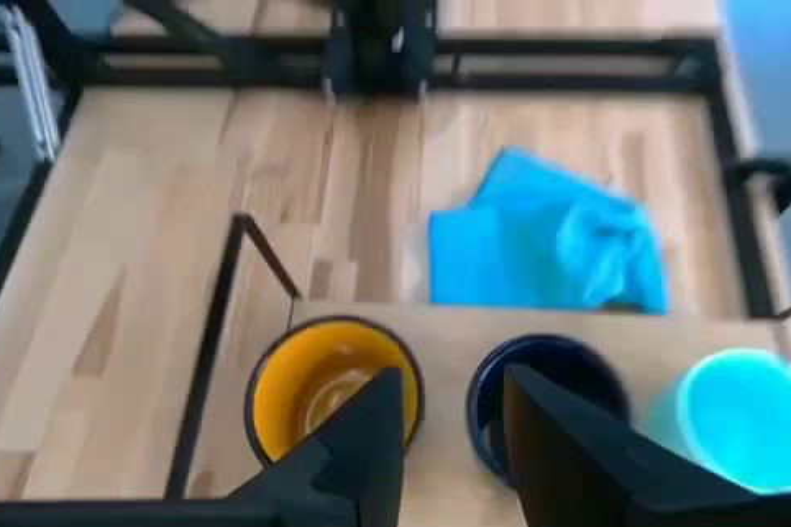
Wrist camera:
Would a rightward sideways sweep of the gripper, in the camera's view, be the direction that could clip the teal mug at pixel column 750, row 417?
Yes

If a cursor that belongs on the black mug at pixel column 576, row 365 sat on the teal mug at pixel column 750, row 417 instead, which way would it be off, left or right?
Right

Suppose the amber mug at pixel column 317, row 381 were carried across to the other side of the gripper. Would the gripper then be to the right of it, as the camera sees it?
No

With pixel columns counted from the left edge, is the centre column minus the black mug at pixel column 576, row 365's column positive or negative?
Negative

